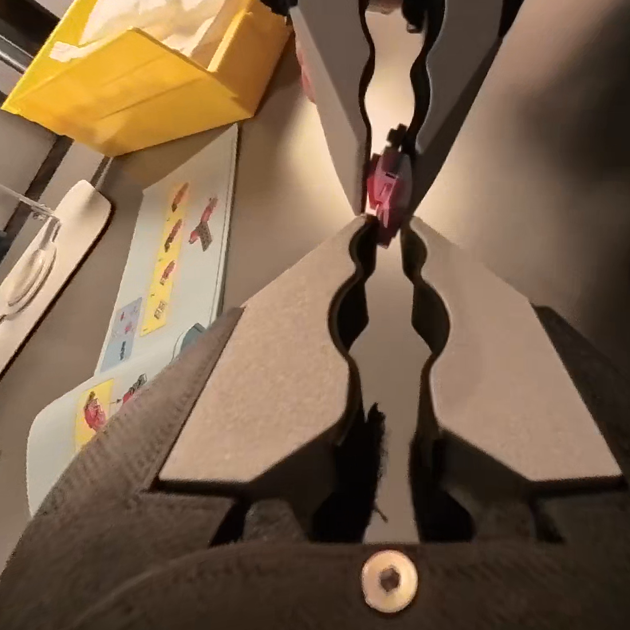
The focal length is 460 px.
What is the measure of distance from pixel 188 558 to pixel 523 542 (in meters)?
0.040

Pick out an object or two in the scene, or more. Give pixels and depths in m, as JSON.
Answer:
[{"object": "worktop", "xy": [589, 134], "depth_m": 0.172}]

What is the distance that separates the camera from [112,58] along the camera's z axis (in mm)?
346

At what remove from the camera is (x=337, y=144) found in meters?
0.143

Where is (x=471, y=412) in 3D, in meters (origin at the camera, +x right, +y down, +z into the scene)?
(0.026, 0.015, 0.072)

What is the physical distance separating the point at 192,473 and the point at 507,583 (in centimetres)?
4.4

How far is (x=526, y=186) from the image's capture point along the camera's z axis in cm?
18.5

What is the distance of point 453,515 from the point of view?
0.535ft

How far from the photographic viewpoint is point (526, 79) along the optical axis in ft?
0.672

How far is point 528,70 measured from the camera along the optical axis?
0.206 metres

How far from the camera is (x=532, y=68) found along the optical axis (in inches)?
8.07

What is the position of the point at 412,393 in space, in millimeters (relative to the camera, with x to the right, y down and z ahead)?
(43, 31, 191)

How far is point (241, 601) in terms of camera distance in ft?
0.178

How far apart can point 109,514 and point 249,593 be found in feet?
0.079
